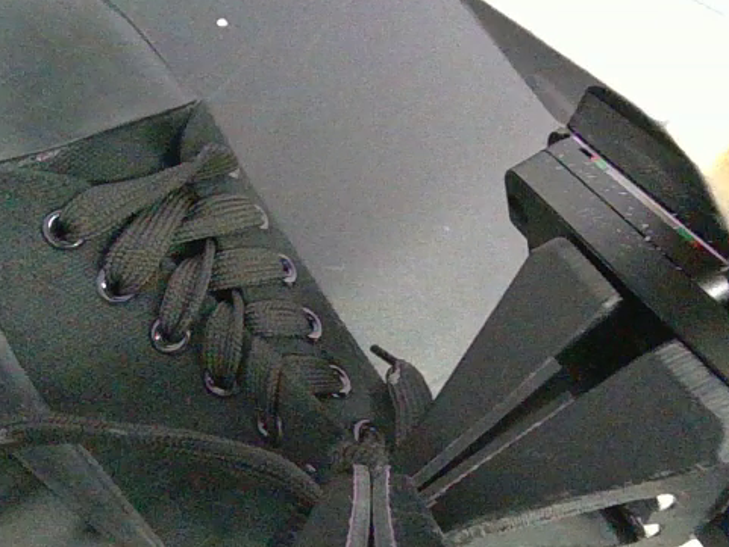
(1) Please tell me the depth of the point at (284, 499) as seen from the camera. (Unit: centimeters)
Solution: ~14 cm
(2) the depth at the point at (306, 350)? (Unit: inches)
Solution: ~6 in
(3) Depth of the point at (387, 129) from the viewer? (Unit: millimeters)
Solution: ~294 mm
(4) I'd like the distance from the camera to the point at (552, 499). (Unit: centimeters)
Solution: ~9 cm
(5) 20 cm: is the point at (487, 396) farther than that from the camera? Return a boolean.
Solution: false
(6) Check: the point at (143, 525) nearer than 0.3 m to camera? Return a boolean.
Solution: true
